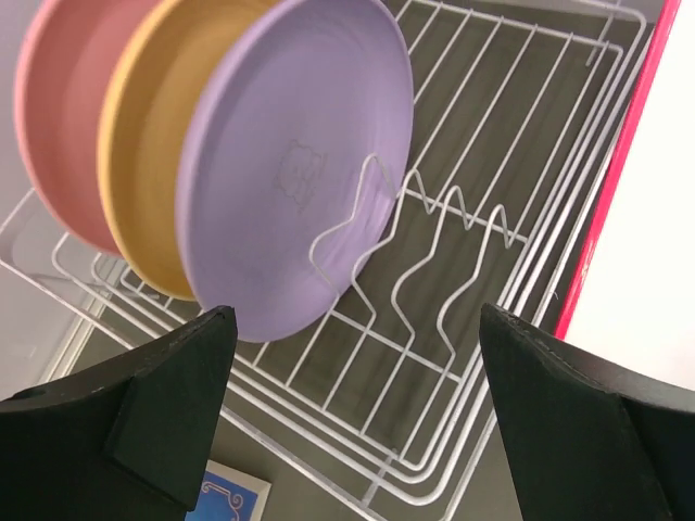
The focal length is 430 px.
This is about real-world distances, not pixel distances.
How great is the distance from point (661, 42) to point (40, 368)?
52.9 cm

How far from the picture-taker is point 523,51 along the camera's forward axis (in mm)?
372

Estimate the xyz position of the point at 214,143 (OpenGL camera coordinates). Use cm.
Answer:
(-5.7, 4.8, -17.5)

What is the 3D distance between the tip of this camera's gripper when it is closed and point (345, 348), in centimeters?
17.3

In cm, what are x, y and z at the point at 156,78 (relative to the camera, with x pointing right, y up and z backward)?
(-9.0, 8.4, -19.3)

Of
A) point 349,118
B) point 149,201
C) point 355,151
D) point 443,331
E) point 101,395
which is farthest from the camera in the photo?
point 443,331

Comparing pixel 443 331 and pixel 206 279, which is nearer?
pixel 206 279

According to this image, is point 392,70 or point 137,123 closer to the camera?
point 137,123

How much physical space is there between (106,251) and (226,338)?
16.9cm

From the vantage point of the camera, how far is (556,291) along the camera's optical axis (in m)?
0.302

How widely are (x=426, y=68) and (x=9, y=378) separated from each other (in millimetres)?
474

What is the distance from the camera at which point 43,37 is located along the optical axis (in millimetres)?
197

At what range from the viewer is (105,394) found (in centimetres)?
7.5

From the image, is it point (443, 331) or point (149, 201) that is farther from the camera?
point (443, 331)

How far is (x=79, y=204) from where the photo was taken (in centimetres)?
23.9

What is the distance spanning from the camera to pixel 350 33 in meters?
0.223

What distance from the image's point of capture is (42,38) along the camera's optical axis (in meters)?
0.198

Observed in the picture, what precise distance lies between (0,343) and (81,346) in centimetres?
6.2

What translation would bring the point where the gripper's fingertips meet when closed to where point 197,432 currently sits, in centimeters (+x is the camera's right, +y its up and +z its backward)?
(-4.3, -2.7, 3.6)

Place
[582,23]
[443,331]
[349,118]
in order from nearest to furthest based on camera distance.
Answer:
[349,118]
[443,331]
[582,23]

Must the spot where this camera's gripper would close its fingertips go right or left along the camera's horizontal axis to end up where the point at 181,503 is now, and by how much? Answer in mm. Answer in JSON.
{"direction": "left", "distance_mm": 44}

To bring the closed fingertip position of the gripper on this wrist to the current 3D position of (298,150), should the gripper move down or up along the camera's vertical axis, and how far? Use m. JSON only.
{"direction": "up", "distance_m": 0.079}

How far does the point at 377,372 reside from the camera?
0.306 m

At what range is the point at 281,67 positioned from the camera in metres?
0.194

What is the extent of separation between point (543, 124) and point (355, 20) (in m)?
0.204

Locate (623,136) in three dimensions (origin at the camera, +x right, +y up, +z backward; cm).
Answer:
(13.4, 6.2, -20.8)

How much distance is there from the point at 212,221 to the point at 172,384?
10.6cm
